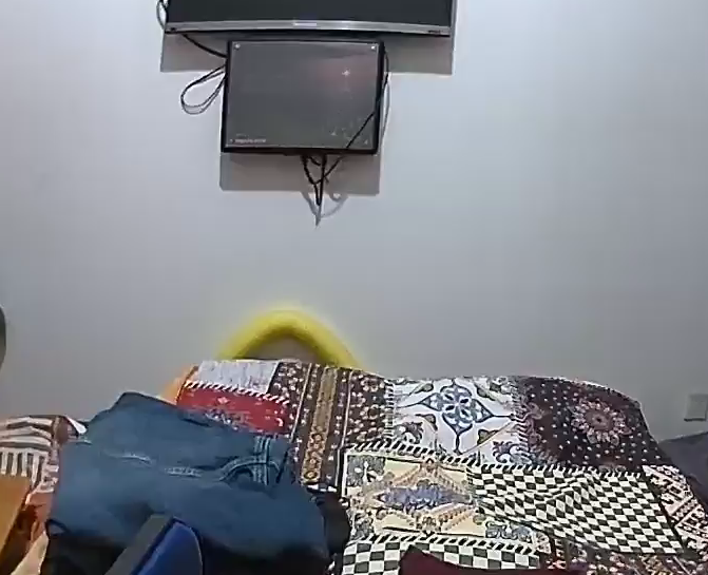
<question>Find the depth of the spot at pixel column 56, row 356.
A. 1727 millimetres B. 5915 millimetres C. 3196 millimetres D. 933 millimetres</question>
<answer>A</answer>
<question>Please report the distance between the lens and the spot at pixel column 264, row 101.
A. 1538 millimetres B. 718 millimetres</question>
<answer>A</answer>
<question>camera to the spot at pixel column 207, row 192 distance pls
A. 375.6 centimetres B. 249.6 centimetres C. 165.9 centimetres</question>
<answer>C</answer>
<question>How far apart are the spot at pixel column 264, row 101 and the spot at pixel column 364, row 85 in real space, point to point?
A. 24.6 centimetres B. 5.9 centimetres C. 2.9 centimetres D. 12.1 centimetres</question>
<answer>A</answer>
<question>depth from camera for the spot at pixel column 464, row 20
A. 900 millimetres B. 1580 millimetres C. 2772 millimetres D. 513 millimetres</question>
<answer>B</answer>
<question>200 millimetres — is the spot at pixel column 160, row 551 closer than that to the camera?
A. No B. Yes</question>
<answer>B</answer>
